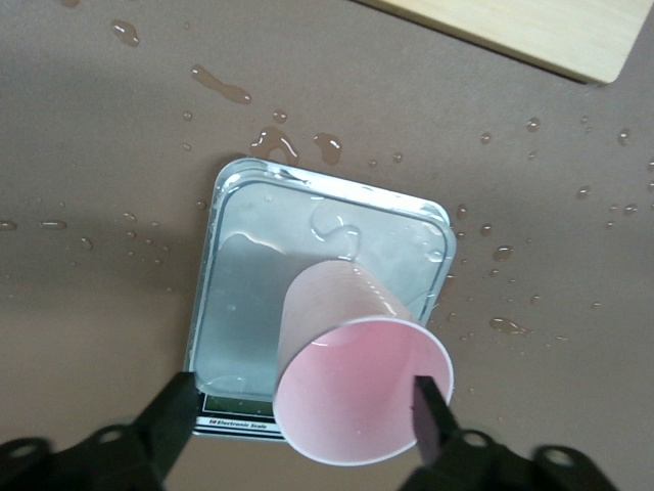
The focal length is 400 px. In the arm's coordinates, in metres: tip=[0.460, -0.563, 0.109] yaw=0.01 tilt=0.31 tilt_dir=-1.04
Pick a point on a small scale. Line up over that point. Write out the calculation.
Small scale: pixel (254, 297)
Going straight down, the gripper lands at: (287, 282)
Gap right in the image ≈ -0.021 m
Gap up in the image ≈ 0.010 m (as if seen from straight overhead; perspective puts the point's pixel below the landing spot)
Image right, in the arm's axes = (cos(yaw), sin(yaw)) = (cos(0.01), sin(0.01)) = (1.000, 0.010)
Image up, in the arm's axes = (-sin(yaw), cos(yaw)) = (-0.010, 1.000)
Move = gap right × image right + gap up × image up = -0.021 × (1.000, 0.010) + 0.010 × (-0.010, 1.000) = (-0.021, 0.010) m
New position = tip + move = (0.460, -0.563) + (-0.021, 0.010) = (0.439, -0.553) m
Length of the move = √((-0.021)² + 0.010²) = 0.023 m
Lined up to begin with (within 0.02 m)? 0.023 ≥ 0.02, so no
